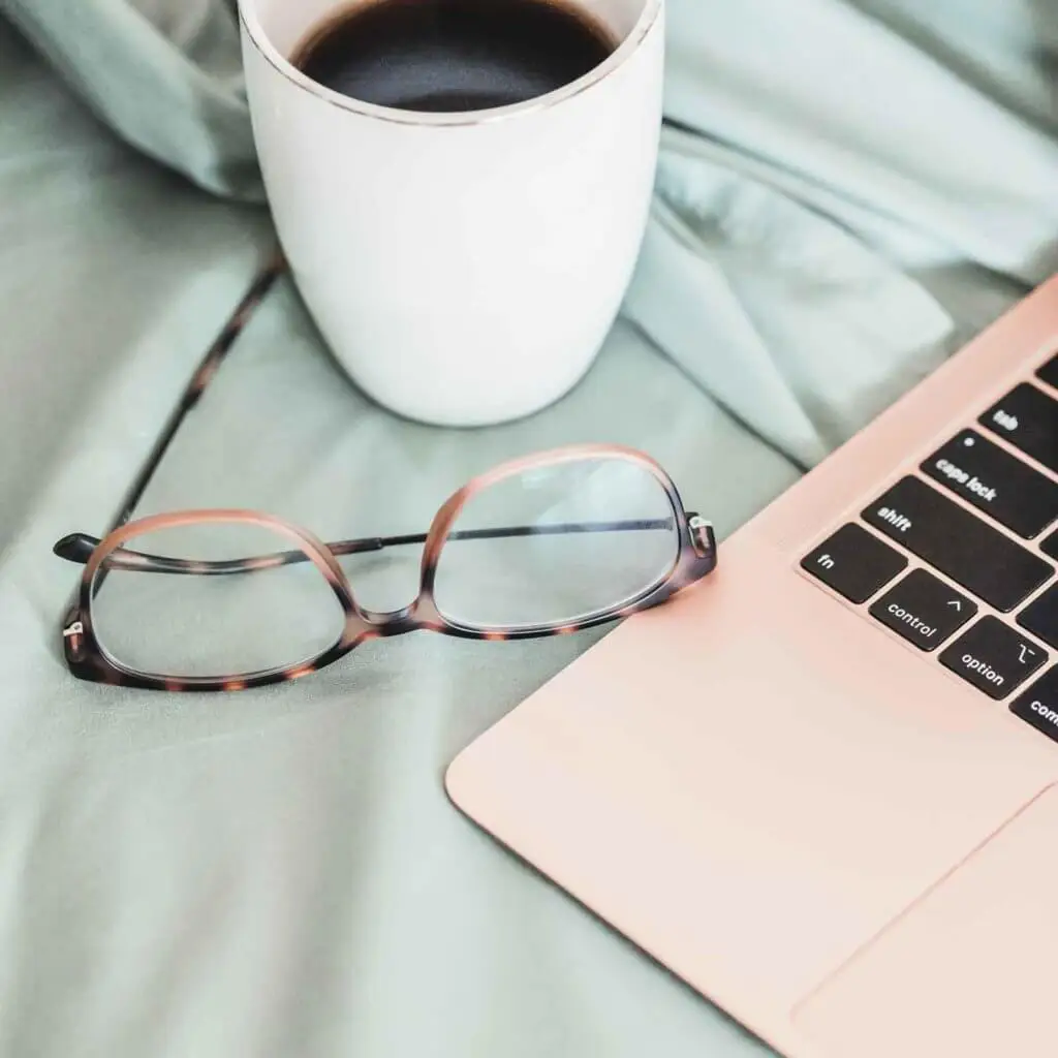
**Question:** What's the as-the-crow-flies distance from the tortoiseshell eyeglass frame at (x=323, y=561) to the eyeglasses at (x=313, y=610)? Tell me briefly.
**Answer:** approx 1.8 cm

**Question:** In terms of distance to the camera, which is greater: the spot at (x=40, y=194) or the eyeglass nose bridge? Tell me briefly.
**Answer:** I think the spot at (x=40, y=194).

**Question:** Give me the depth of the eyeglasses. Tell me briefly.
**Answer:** Depth: 42.7 cm.

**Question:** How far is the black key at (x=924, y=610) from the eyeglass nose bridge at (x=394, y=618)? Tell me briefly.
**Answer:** It's about 10.1 cm.

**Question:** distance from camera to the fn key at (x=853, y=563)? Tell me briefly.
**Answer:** I'd say 41.7 cm.

